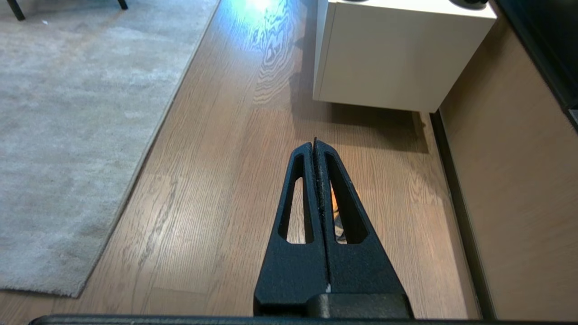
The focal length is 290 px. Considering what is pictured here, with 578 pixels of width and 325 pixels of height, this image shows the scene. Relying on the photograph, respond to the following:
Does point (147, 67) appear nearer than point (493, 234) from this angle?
No

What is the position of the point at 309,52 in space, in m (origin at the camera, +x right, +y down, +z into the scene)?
(0.085, -0.461, 1.219)

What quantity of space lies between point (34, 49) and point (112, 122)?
545 mm

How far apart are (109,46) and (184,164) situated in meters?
0.683

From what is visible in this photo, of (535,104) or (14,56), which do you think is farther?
(14,56)

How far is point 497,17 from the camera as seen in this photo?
724 mm

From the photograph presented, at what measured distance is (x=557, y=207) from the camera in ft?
1.692

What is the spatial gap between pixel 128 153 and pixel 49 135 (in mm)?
264

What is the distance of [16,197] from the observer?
0.760m

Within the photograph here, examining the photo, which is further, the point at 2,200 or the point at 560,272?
the point at 2,200

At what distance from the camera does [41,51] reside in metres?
1.103

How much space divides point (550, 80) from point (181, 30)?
4.142ft

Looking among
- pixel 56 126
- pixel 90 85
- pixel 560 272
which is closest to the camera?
pixel 560 272

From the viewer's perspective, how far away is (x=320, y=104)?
1045mm

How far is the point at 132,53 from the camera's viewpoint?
113.2 cm

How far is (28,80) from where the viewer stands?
1.011 meters

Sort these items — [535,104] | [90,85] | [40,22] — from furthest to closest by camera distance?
[40,22], [90,85], [535,104]

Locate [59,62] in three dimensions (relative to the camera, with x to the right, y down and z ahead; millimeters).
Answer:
(-860, -370, 1073)

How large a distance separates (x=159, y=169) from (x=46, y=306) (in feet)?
1.305

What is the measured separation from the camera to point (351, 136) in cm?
96.3

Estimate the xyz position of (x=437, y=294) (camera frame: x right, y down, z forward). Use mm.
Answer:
(346, 313, 669)

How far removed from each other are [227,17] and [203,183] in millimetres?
880

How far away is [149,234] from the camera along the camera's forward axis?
73.1cm
